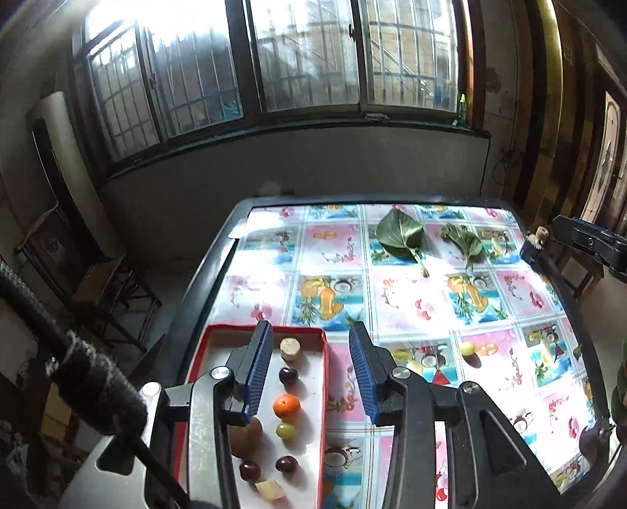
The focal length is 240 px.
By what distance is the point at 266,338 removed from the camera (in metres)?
0.105

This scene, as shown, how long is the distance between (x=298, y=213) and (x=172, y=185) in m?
1.127

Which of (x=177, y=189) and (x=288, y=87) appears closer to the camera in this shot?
(x=288, y=87)

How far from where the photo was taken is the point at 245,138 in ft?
3.635

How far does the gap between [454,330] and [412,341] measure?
0.079 m

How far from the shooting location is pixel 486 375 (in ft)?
0.883

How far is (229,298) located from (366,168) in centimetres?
105.1

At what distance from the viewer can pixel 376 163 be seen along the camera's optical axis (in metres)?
1.173

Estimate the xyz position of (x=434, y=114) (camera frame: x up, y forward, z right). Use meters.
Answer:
(0.839, 1.029, 0.688)

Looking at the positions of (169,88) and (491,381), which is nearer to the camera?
(491,381)

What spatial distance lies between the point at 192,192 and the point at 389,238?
1.259 metres

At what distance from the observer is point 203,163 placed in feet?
3.905

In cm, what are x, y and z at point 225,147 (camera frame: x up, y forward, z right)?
(63.5, 113.7, -46.0)

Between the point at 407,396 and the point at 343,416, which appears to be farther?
the point at 343,416

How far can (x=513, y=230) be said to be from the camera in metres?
0.479

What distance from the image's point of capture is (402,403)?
65 mm

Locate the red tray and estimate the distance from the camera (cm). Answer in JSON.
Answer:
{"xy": [324, 391], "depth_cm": 27.7}

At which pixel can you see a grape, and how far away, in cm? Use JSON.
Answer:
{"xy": [285, 430], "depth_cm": 24.6}

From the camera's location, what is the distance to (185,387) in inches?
2.85
